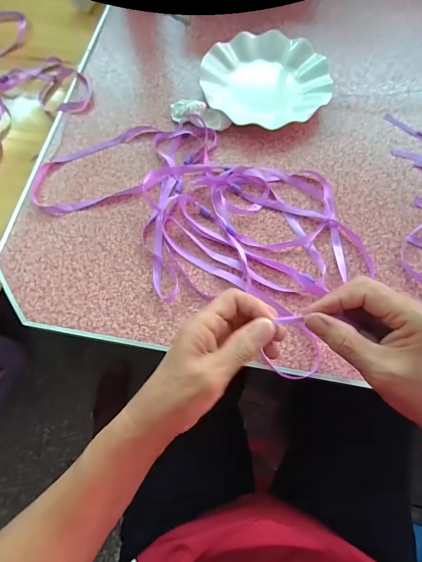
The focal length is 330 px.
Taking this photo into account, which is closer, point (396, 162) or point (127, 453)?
point (127, 453)

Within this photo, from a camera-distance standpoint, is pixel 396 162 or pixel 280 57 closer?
pixel 396 162

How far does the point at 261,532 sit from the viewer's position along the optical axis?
1.134 feet

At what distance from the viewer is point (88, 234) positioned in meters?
0.412

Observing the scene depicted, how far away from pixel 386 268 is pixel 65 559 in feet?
1.374

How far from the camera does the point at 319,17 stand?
21.52 inches

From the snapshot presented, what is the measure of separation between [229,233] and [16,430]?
105.6 centimetres

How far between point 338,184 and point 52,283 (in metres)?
0.382

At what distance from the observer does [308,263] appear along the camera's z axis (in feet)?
1.294

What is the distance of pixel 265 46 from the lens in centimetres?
49.9

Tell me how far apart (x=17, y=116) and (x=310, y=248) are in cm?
48.7

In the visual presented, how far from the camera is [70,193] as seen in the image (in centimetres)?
43.4

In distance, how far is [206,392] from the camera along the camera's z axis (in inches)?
9.35

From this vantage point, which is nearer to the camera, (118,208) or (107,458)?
(107,458)

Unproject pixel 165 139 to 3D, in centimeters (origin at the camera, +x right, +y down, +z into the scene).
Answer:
(-6.4, -20.0, 46.0)

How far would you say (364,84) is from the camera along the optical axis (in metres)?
0.499

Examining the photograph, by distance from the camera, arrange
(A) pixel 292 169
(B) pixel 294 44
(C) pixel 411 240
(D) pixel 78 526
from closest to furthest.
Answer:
(D) pixel 78 526, (C) pixel 411 240, (A) pixel 292 169, (B) pixel 294 44

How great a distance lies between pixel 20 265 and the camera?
0.398m

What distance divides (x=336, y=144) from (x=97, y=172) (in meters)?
0.332

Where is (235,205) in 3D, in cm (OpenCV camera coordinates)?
(3.2, -9.7, 42.2)

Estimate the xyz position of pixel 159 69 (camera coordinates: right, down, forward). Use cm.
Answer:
(-8.1, -33.4, 51.7)

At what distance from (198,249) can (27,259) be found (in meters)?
0.210

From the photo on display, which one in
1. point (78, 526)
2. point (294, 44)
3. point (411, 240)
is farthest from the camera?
point (294, 44)
